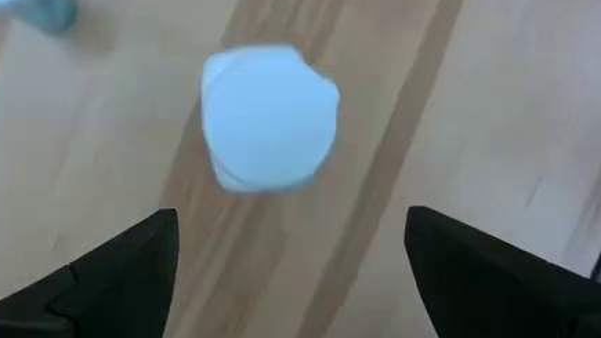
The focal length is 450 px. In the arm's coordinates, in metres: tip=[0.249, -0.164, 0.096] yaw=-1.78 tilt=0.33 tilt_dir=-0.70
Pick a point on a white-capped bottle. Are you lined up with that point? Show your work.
White-capped bottle: pixel (268, 117)
Where the gripper would land: (238, 178)
Error right in the image ≈ -0.003 m
Error up in the image ≈ 0.027 m
Image right, in the arm's axes = (cos(yaw), sin(yaw)) = (cos(-1.78), sin(-1.78)) = (-0.208, -0.978)
Image up, in the arm's axes = (-sin(yaw), cos(yaw)) = (0.978, -0.208)
Move = error right × image right + error up × image up = -0.003 × (-0.208, -0.978) + 0.027 × (0.978, -0.208) = (0.027, -0.003) m
New position = tip + move = (0.249, -0.164) + (0.027, -0.003) = (0.276, -0.167) m
Length of the move = √(0.027² + (-0.003)²) = 0.027 m
Lined up (within 0.02 m)? 0.027 ≥ 0.02, so no
